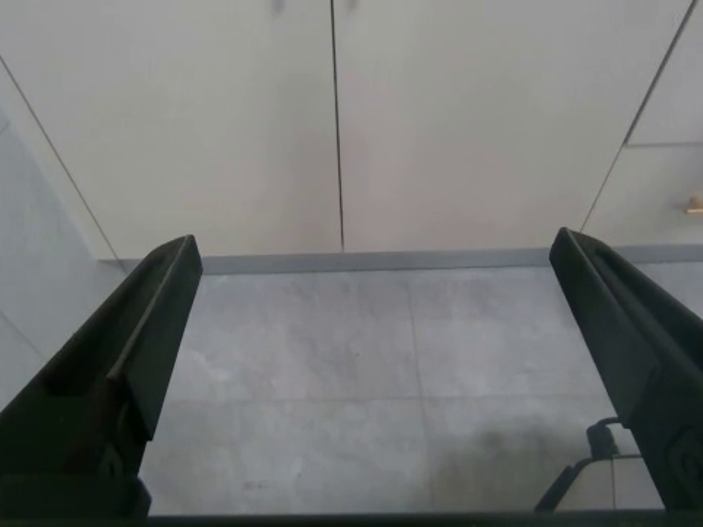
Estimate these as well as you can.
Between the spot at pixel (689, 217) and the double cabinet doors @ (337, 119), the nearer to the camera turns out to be the double cabinet doors @ (337, 119).
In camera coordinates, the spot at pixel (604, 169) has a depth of 0.729m.
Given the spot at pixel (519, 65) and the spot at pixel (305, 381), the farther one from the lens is the spot at pixel (305, 381).
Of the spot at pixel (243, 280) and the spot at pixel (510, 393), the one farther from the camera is the spot at pixel (243, 280).
